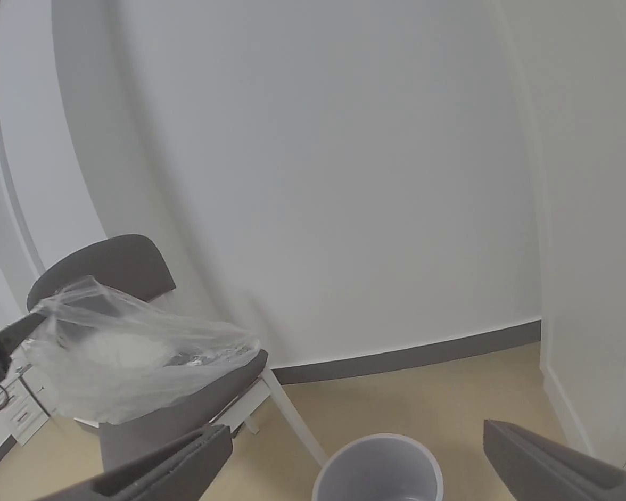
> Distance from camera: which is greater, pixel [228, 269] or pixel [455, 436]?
pixel [228, 269]
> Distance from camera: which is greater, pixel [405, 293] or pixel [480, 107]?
pixel [405, 293]
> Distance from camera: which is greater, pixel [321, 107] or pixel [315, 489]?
pixel [321, 107]
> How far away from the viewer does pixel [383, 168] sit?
72.4 centimetres
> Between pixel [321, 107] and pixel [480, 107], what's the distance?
41.7 centimetres
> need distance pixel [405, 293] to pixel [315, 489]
60.1 centimetres
